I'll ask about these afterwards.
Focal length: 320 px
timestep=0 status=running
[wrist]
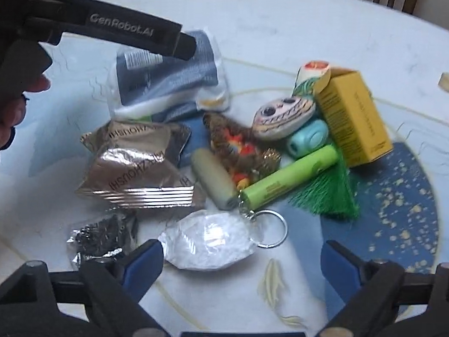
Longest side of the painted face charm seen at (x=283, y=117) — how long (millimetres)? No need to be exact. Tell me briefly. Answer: About 56 millimeters.
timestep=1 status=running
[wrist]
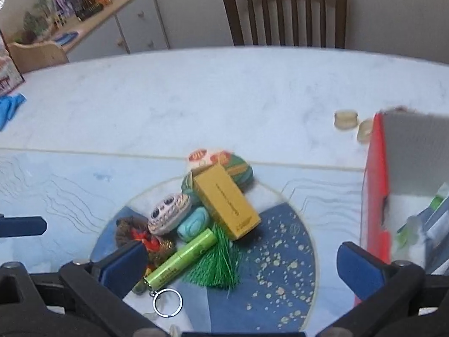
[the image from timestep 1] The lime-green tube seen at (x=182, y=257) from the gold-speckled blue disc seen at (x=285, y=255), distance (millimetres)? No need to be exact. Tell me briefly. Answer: My estimate is 100 millimeters.
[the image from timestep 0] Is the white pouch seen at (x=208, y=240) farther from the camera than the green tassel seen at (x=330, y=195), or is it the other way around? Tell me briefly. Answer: It's the green tassel.
